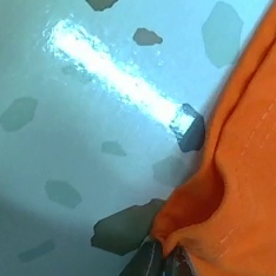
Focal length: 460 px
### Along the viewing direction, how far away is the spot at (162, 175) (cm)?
15 centimetres.

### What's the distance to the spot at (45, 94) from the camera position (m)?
0.13 metres.

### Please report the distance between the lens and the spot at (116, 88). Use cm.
14 centimetres.

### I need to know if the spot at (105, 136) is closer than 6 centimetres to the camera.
No.

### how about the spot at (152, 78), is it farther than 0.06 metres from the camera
Yes.

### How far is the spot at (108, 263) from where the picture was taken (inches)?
6 inches.

